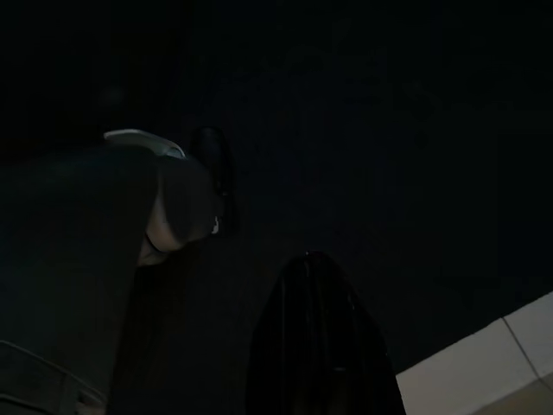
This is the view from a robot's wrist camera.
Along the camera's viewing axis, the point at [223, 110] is 64.1 cm out.
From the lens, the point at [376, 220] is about 62.4 cm away.
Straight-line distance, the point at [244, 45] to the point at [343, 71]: 18.5 cm.
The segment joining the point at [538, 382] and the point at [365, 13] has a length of 71.2 cm.
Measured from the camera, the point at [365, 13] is 60.4 cm away.
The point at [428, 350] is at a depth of 65.2 cm.
